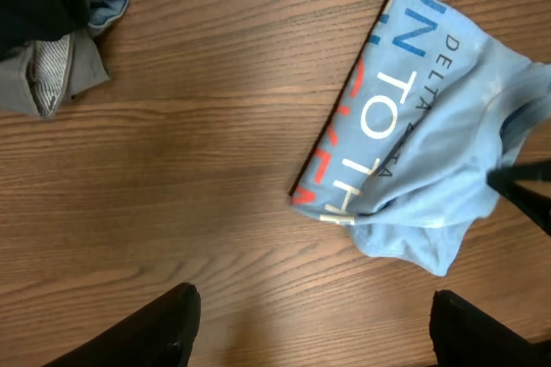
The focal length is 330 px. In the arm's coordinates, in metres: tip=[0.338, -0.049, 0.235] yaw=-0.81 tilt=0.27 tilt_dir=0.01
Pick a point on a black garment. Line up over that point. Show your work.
Black garment: pixel (24, 19)
Spot straight below the gripper: (271, 155)
Gap right in the image ≈ -0.133 m
Gap up in the image ≈ 0.096 m
Image right, in the arm's axes = (cos(yaw), sin(yaw)) = (cos(-0.81), sin(-0.81)) = (0.689, -0.724)
Image up, in the arm's axes = (-sin(yaw), cos(yaw)) = (0.724, 0.689)
Move = gap right * image right + gap up * image up = -0.133 * (0.689, -0.724) + 0.096 * (0.724, 0.689) = (-0.022, 0.162) m
Goal = tip + move = (0.338, -0.049) + (-0.022, 0.162) = (0.316, 0.113) m
Length of the move = sqrt((-0.022)^2 + 0.162^2) = 0.163 m
Lined up already (within 0.02 m)? 0.163 >= 0.02, so no
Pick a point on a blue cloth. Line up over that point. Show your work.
Blue cloth: pixel (449, 97)
Spot straight below the gripper: (271, 155)
Gap right in the image ≈ 0.163 m
Gap up in the image ≈ 0.057 m
Image right, in the arm's axes = (cos(yaw), sin(yaw)) = (cos(-0.81), sin(-0.81)) = (0.689, -0.724)
Image up, in the arm's axes = (-sin(yaw), cos(yaw)) = (0.724, 0.689)
Move = gap right * image right + gap up * image up = 0.163 * (0.689, -0.724) + 0.057 * (0.724, 0.689) = (0.154, -0.079) m
Goal = tip + move = (0.338, -0.049) + (0.154, -0.079) = (0.492, -0.128) m
Length of the move = sqrt(0.154^2 + (-0.079)^2) = 0.173 m
Lined up already (within 0.02 m)? 0.173 >= 0.02, so no
